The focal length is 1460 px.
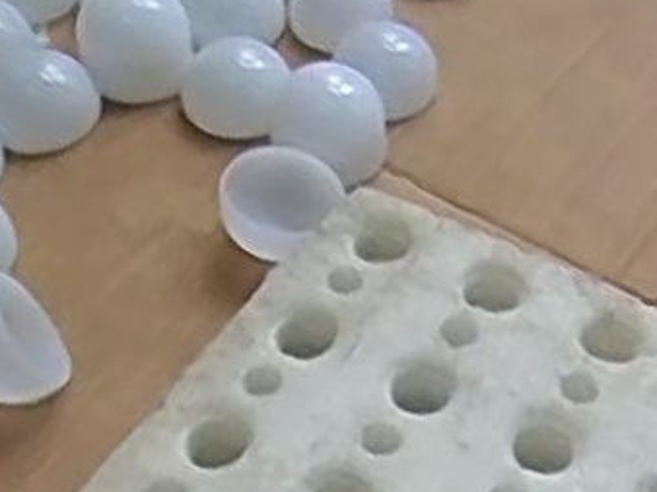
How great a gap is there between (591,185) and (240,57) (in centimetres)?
22.1

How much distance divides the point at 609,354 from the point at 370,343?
11.2 centimetres

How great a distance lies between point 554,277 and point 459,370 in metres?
0.074

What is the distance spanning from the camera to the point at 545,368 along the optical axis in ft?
2.173

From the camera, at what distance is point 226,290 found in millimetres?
794

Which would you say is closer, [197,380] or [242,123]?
[197,380]

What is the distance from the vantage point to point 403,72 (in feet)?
2.896

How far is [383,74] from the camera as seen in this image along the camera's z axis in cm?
88.3

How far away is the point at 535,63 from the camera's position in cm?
90.9

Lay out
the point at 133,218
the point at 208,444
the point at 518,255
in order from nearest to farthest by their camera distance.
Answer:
the point at 208,444 < the point at 518,255 < the point at 133,218

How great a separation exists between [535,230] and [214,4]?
0.251m

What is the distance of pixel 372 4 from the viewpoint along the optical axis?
91.0cm

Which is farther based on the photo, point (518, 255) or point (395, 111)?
point (395, 111)

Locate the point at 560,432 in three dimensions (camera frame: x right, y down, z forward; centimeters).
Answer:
(10.2, 8.2, 64.2)

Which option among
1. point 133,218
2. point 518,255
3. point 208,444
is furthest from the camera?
point 133,218

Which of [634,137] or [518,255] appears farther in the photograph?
[634,137]

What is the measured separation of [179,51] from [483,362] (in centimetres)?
32.1

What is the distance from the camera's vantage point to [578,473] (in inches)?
24.53

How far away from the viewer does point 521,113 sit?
882 mm

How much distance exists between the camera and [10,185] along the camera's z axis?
2.790 ft

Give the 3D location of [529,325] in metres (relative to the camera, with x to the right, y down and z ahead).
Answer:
(0.094, 0.037, 0.679)

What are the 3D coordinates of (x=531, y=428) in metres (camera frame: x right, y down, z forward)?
(0.090, 0.081, 0.642)

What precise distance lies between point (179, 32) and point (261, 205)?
0.471 ft
